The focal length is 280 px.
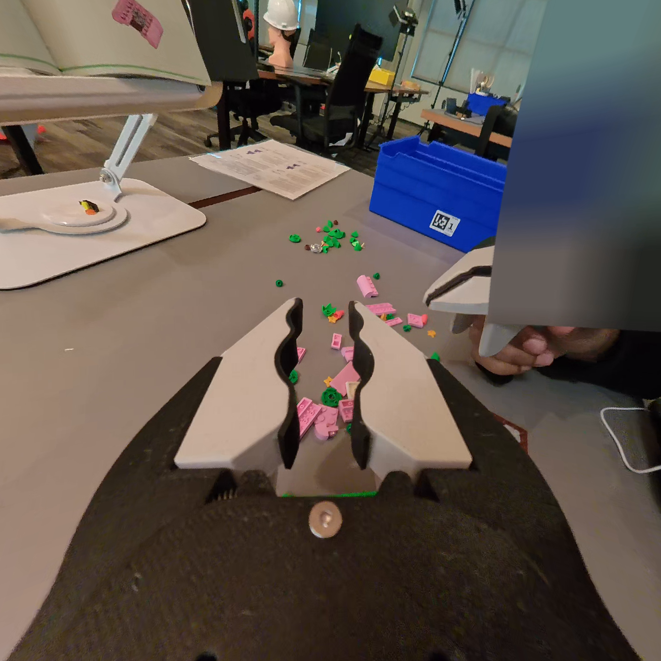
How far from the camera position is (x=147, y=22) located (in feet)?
0.733

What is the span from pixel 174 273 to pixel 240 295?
7.4 centimetres

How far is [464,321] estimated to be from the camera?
20.0 cm

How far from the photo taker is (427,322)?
31.7 cm

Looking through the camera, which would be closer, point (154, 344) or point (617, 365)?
point (154, 344)

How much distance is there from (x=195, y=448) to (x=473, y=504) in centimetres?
6.2

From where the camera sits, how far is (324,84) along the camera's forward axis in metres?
2.159

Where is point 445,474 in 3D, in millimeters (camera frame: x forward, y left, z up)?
(62, -26, -32)

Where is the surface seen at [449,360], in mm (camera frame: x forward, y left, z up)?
(282, -121, -30)

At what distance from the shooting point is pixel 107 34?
201 millimetres

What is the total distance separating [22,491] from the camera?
0.147 m

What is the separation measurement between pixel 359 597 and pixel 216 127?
4004mm

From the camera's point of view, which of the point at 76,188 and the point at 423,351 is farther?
the point at 76,188

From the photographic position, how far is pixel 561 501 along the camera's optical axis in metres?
0.202

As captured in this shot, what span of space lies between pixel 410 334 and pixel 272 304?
14.9 centimetres

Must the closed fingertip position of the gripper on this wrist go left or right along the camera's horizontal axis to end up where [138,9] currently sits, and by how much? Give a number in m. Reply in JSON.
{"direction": "left", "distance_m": 0.150}

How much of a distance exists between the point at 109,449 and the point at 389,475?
0.187 m

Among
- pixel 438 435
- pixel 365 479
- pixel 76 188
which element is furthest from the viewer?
pixel 76 188

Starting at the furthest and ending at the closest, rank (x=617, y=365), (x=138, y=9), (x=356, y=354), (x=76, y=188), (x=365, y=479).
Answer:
(x=76, y=188), (x=617, y=365), (x=138, y=9), (x=365, y=479), (x=356, y=354)

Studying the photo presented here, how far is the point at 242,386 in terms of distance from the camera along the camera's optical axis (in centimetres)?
8.3

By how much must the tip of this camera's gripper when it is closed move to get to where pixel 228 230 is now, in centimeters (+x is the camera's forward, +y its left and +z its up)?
(21.5, 13.6, 11.8)

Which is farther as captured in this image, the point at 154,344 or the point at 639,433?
the point at 639,433

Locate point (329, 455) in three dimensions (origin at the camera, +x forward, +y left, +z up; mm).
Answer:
(192, 1, -87)

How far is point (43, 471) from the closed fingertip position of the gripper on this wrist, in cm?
18.5

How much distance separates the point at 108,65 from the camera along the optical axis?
0.203m

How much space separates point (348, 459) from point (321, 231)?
329 mm

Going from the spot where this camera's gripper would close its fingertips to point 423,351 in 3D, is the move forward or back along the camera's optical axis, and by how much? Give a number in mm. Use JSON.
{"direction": "forward", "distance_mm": 131}
